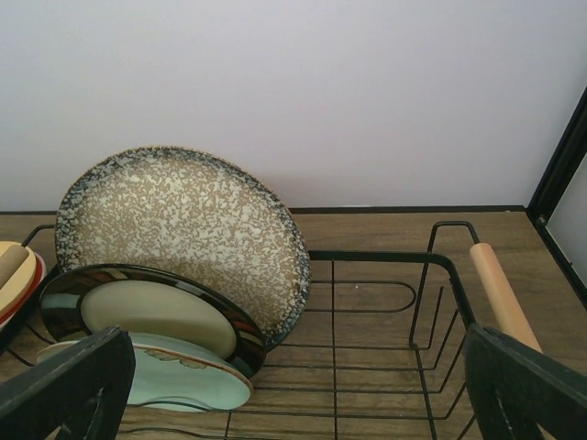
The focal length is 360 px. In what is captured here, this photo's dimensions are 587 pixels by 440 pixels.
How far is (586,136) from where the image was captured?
1.775 feet

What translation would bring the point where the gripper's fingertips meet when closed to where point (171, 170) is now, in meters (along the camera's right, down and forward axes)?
(-0.115, -0.081, 0.243)

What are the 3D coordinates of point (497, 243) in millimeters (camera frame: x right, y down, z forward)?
(331, 38, 571)

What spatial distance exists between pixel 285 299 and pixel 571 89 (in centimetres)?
51.9

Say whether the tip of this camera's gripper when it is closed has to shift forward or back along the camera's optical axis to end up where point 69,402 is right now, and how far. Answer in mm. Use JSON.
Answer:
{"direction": "back", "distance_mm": 25}

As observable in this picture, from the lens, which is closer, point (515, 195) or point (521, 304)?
point (521, 304)

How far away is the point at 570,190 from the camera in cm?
59.2

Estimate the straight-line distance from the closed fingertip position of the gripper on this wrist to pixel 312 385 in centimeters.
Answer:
36.6

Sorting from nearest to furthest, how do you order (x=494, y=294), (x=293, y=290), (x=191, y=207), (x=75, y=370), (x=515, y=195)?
1. (x=75, y=370)
2. (x=494, y=294)
3. (x=191, y=207)
4. (x=293, y=290)
5. (x=515, y=195)

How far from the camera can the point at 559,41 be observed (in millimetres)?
480

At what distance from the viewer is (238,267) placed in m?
0.382

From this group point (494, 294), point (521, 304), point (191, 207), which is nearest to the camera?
point (494, 294)

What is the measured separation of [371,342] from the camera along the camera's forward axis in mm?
459

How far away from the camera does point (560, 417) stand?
61 millimetres

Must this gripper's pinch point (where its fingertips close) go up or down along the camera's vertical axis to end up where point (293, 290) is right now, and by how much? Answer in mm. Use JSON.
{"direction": "down", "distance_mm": 41}

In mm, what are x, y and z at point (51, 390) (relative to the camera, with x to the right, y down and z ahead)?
(-44, 31, 65)

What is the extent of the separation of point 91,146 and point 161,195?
0.375 metres

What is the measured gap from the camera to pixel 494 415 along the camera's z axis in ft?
0.265

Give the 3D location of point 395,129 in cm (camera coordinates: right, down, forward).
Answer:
(16.8, -14.6, 57.8)

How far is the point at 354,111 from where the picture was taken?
22.10 inches

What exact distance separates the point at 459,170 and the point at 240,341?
481 millimetres

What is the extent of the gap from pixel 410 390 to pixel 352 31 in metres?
0.464

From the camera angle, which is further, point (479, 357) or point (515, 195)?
point (515, 195)

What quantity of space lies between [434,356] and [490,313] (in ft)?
0.352

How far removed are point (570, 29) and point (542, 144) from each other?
0.574ft

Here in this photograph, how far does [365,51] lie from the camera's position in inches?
19.74

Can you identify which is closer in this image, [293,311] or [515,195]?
[293,311]
